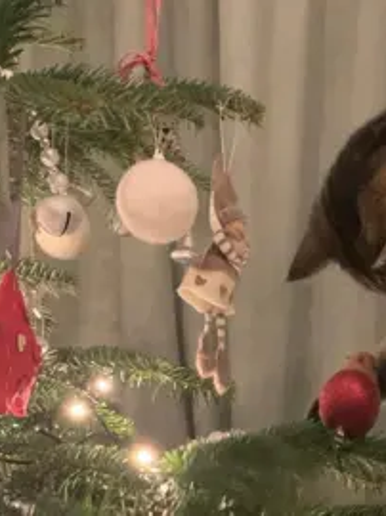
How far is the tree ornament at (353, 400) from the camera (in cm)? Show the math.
Edges: (355, 353), (355, 438)
True span ≈ 7.3 cm
Apparent span = 438 - 353 = 85 px
Focal length ≈ 940 px
Depth = focal length × true span / apparent span = 940 × 7.3 / 85 = 80.7 cm
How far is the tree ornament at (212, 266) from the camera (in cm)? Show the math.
Edges: (227, 168), (198, 375)
True span ≈ 17.8 cm
Apparent span = √((227 - 198)² + (375 - 168)²) = 209 px
Depth = focal length × true span / apparent span = 940 × 17.8 / 209 = 80.1 cm
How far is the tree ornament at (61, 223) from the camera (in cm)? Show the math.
Edges: (61, 194), (61, 259)
True span ≈ 5.7 cm
Apparent span = 259 - 194 = 65 px
Depth = focal length × true span / apparent span = 940 × 5.7 / 65 = 82.4 cm
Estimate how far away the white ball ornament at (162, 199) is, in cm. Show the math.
Edges: (158, 153), (158, 245)
True span ≈ 7.0 cm
Apparent span = 245 - 153 = 92 px
Depth = focal length × true span / apparent span = 940 × 7.0 / 92 = 71.5 cm
